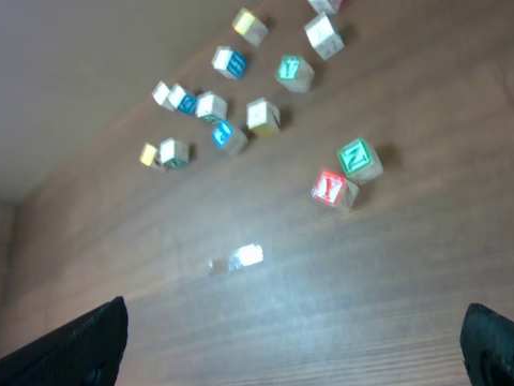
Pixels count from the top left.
Horizontally, the green-printed cube @ <358, 157> is offset from the gripper to the right.
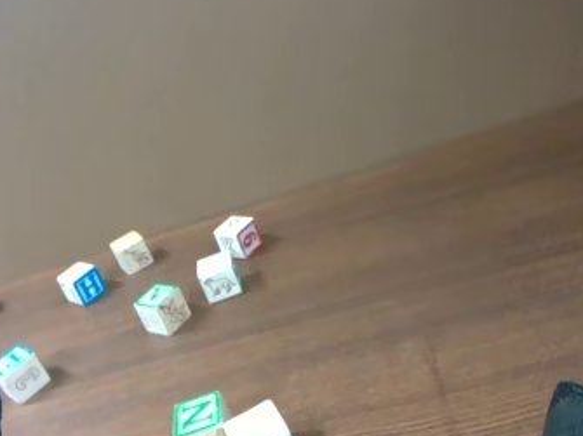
Horizontally, the blue-print cube @ <21, 376> is offset from the gripper to the left.
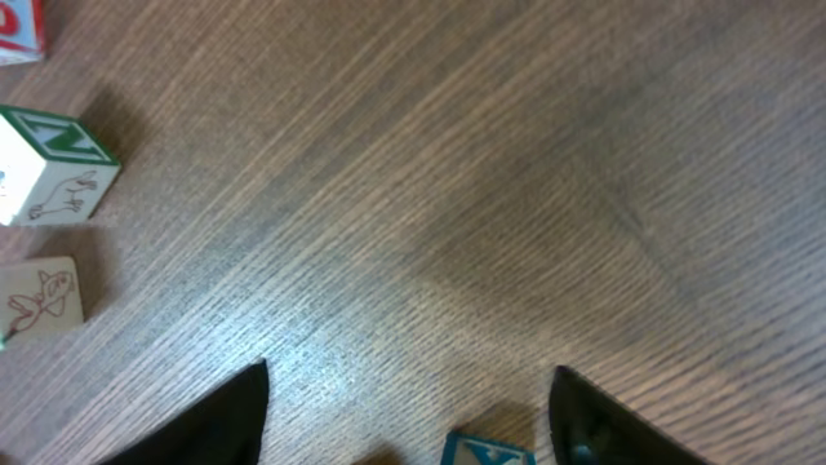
Horizontally, the green-print cube is offset from the gripper to the left.
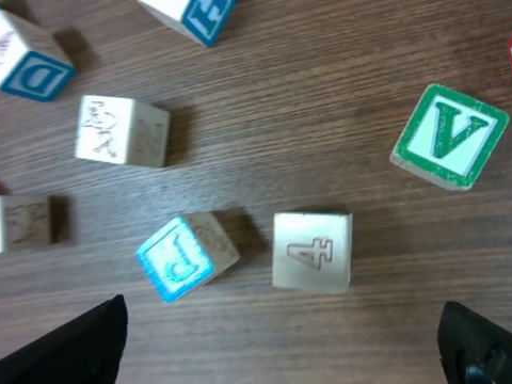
Horizontally, the green-print cube @ <452, 132> is offset from the gripper to the right.
